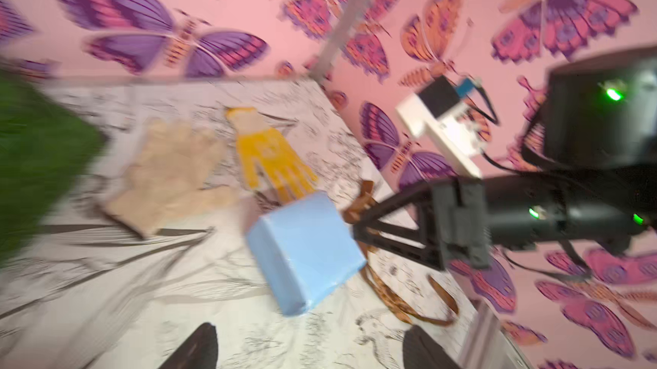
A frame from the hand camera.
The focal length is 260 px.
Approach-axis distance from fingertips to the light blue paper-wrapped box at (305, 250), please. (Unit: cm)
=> around 22.1 cm
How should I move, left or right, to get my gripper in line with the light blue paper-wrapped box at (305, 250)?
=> left
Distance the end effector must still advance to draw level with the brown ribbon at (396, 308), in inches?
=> around 11.0 in
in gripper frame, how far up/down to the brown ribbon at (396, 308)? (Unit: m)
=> down 0.312 m
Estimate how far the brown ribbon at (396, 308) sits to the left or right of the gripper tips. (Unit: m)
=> right 0.159 m
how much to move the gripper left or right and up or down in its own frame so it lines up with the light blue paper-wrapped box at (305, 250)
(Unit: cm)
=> left 1.0 cm, down 13.6 cm
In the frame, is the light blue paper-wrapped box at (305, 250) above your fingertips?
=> yes
